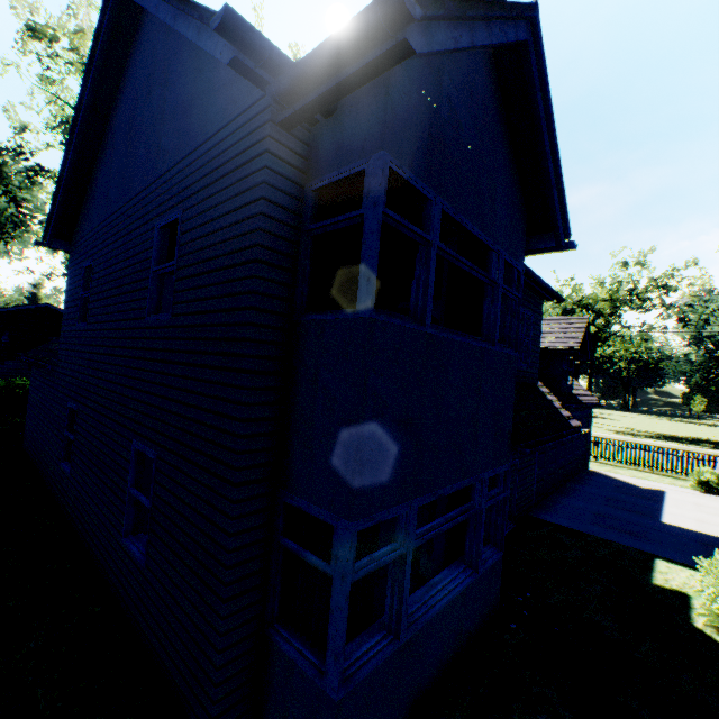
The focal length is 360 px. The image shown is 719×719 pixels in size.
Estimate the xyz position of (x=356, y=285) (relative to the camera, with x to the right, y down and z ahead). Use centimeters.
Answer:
(-3, -78, 380)

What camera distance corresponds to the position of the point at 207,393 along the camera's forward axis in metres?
4.22

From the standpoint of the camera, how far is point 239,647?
3.80 m

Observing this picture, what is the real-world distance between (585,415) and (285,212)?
18696 mm

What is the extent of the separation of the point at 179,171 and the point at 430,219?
3.94 metres

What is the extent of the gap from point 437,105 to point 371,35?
5.39 feet

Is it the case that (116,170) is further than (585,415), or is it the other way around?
(585,415)

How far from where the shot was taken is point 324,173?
3.98 metres

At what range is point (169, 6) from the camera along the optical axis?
4.68 m

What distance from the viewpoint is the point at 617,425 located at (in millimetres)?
45094

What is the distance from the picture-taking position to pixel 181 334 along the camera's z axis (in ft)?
15.9

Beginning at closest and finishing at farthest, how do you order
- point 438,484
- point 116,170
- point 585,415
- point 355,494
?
1. point 355,494
2. point 438,484
3. point 116,170
4. point 585,415

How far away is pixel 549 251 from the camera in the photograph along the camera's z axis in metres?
6.74

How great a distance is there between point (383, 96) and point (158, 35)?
6.03 meters

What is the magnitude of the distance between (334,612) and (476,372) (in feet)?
11.3

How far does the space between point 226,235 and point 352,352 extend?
218 cm

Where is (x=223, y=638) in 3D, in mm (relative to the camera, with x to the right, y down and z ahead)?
(-1385, 2833, 3648)

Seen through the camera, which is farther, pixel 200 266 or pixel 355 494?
pixel 200 266

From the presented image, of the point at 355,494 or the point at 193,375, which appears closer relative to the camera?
the point at 355,494

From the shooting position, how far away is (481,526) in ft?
18.2

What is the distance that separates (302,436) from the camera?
12.7ft

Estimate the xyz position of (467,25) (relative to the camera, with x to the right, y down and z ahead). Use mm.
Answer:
(1044, -3218, 3461)

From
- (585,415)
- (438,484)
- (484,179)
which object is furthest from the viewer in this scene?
(585,415)
